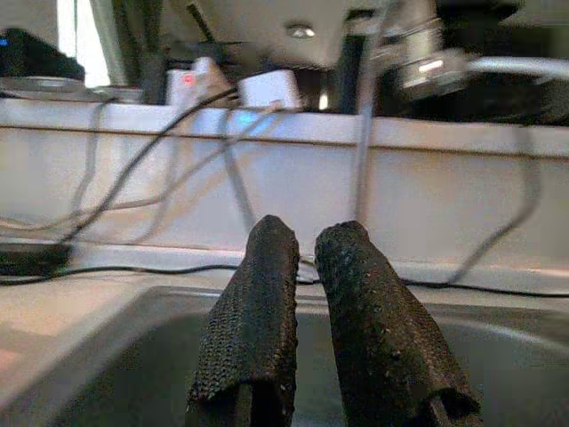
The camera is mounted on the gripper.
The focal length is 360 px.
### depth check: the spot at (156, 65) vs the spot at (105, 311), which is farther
I'd go with the spot at (156, 65).

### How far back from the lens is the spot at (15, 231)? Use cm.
Approximately 51.0 centimetres.

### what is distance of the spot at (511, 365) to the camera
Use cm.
Roughly 38.9 centimetres from the viewpoint.

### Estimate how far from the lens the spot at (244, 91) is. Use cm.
Around 45.1 centimetres.

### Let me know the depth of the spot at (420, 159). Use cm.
The depth is 48.8 centimetres.

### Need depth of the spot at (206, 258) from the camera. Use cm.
Roughly 50.8 centimetres.

